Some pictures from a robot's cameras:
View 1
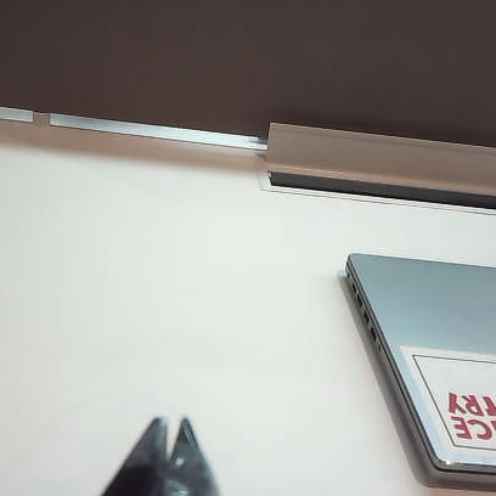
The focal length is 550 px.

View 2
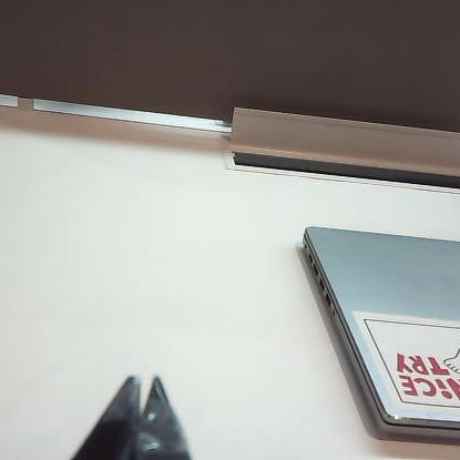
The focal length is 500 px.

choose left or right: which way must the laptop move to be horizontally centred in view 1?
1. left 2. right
1
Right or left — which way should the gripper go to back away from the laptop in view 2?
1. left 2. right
1
